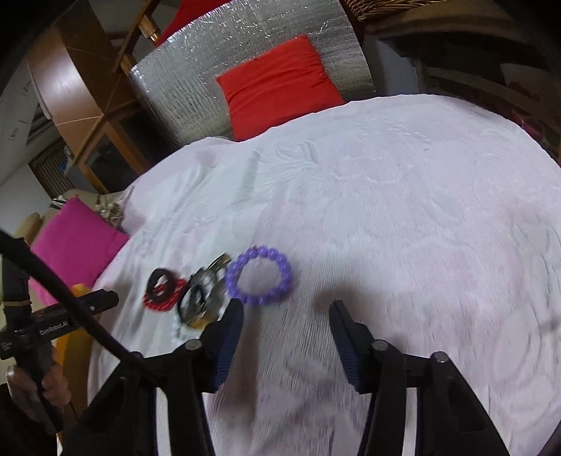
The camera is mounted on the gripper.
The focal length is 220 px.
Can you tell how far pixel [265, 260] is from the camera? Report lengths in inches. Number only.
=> 7.8
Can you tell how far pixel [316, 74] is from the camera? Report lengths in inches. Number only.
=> 22.1
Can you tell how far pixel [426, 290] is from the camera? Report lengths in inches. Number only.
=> 4.8
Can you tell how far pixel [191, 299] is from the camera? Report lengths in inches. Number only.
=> 7.8
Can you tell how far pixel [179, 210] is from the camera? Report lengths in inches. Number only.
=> 16.1
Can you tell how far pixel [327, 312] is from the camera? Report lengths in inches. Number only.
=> 5.6
